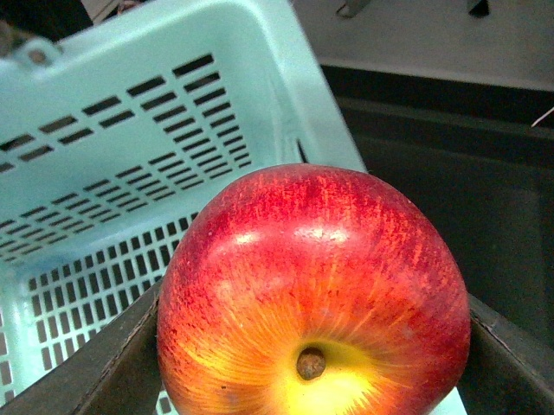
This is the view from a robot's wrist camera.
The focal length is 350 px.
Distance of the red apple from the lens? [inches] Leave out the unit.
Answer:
2.4
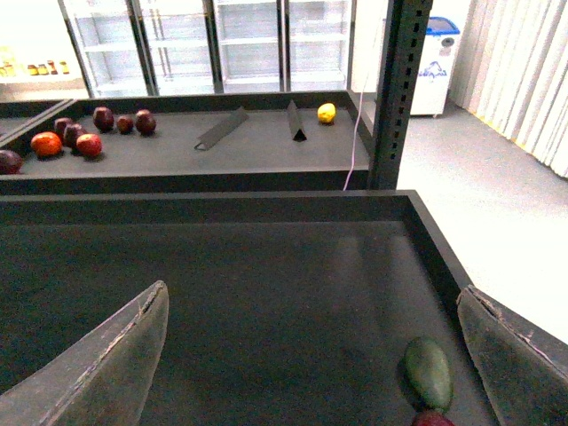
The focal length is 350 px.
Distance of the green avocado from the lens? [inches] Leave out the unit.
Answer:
18.4
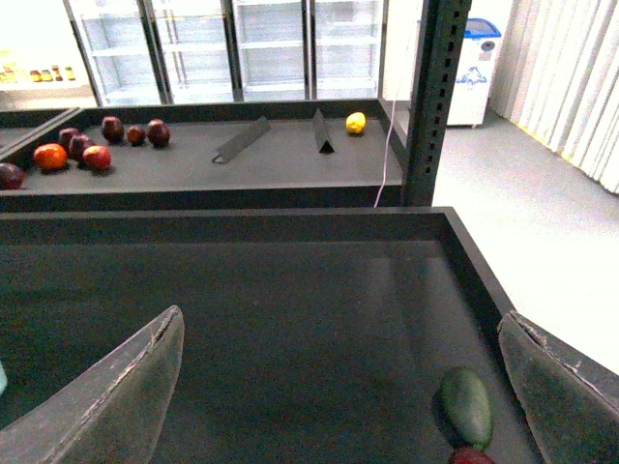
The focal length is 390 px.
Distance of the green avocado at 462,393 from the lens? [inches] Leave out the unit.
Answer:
18.4
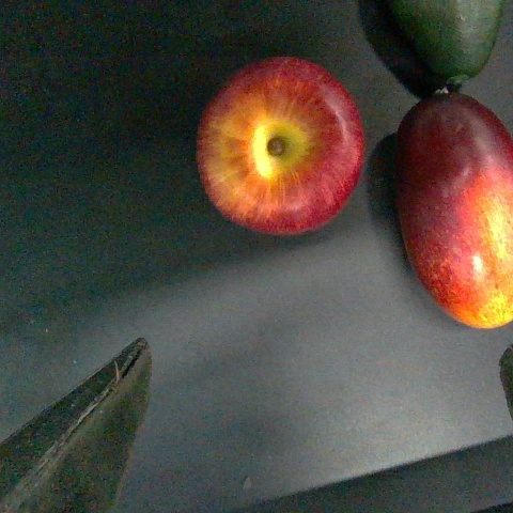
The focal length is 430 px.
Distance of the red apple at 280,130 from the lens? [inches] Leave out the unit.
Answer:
6.9
